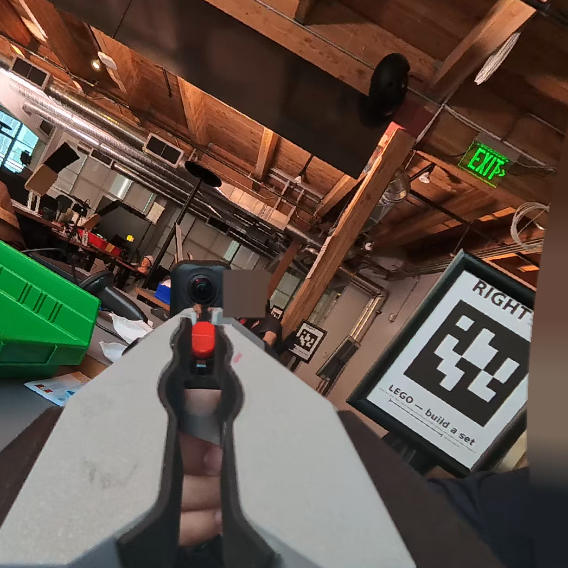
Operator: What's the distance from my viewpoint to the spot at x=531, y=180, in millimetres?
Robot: The camera sees the spot at x=531, y=180 at a depth of 4315 mm.
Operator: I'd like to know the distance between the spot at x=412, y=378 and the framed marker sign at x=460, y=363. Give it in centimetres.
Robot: Measured in 3D, the distance from the spot at x=412, y=378 to the framed marker sign at x=460, y=363 is 7.8 cm.
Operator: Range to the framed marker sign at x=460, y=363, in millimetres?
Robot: The framed marker sign at x=460, y=363 is at a depth of 772 mm.
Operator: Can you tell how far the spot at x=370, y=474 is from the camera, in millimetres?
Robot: The spot at x=370, y=474 appears at a camera distance of 78 mm.
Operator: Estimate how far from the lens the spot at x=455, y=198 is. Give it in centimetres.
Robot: The camera sees the spot at x=455, y=198 at a depth of 543.8 cm.
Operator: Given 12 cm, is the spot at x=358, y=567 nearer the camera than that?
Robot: yes
